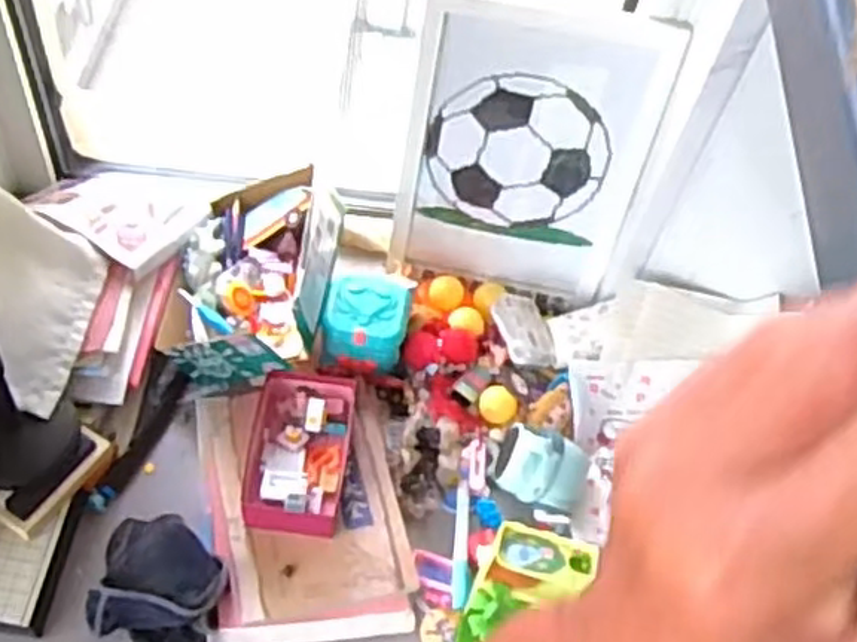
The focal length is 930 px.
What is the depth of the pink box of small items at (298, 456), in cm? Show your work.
Opposite edges: (311, 375), (286, 534)
Real size ~ 15.3 cm
Apparent size = sqrt((311 - 286)**2 + (534 - 375)**2) = 161 px
Distance from the camera = focal length * real size / apparent size = 930 * 15.3 / 161 = 88.4 cm
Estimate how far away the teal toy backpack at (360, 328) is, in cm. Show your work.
Opposite edges: (364, 270), (364, 373)
Real size ~ 10.4 cm
Apparent size = 373 - 270 = 103 px
Distance from the camera = focal length * real size / apparent size = 930 * 10.4 / 103 = 93.9 cm
